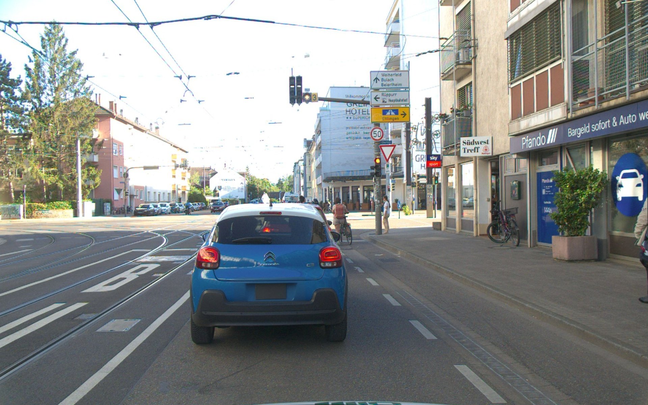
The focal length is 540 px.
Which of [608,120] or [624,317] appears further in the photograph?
[608,120]

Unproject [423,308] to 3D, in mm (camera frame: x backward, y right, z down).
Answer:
(-8079, 1394, 1542)

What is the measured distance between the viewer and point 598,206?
11.7m

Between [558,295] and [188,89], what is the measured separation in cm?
1502

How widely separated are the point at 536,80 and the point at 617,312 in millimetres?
7852

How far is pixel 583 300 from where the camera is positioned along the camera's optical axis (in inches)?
296

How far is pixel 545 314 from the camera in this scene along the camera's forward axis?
7.09 metres

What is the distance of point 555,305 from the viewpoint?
7.33 metres

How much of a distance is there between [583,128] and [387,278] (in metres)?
5.09

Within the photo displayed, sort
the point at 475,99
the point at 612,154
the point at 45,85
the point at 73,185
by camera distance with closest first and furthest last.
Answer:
the point at 612,154 → the point at 475,99 → the point at 45,85 → the point at 73,185

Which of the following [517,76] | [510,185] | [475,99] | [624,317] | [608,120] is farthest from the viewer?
[475,99]

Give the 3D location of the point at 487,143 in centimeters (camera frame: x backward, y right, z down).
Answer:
(-1753, 509, -171)

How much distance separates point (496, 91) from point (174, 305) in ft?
42.2

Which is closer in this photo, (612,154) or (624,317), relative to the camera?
(624,317)

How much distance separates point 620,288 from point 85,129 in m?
59.8

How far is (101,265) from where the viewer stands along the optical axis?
13.0 meters

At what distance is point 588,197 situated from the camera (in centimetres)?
1114

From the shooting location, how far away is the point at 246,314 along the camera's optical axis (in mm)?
5516

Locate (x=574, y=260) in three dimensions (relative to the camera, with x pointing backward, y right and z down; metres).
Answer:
(-11.36, 5.12, 1.21)

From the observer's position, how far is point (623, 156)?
36.5 ft

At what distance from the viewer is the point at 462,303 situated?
26.9 ft

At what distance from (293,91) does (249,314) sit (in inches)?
722

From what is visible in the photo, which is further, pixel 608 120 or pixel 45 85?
pixel 45 85
